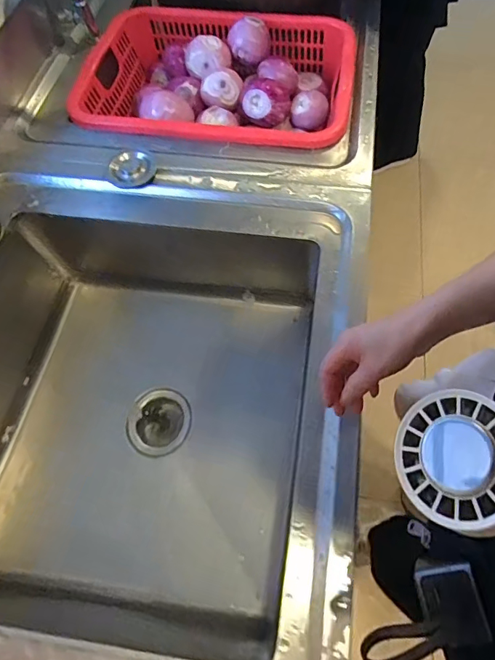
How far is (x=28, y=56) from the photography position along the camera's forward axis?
2.780ft

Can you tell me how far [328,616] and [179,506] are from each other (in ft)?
1.12

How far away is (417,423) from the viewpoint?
263mm

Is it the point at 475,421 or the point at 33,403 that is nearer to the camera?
the point at 475,421

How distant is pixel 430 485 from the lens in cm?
24.8

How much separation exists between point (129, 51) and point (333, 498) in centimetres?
91.7

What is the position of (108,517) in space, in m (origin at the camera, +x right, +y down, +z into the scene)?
(-0.208, 0.274, 0.809)

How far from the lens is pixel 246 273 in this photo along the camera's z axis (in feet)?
2.77

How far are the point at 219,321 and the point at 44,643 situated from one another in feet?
1.64

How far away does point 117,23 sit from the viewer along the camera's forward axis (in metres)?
0.86

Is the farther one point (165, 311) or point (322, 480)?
point (165, 311)

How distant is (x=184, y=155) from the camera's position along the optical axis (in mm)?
754

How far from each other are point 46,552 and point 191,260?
48.3cm

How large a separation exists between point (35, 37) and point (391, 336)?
876 millimetres

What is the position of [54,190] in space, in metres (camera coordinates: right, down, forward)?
(-0.312, -0.234, 0.756)

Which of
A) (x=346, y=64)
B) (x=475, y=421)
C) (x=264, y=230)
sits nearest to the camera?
(x=475, y=421)

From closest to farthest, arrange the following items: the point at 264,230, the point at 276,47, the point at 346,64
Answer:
the point at 264,230
the point at 346,64
the point at 276,47

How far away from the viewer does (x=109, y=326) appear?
90.2cm

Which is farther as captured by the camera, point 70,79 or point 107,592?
point 70,79

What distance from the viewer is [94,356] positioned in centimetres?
88.6

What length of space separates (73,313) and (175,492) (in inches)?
14.35

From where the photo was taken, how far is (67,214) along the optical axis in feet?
2.42

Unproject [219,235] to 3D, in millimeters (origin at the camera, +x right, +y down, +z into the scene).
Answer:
(-43, -152, 714)
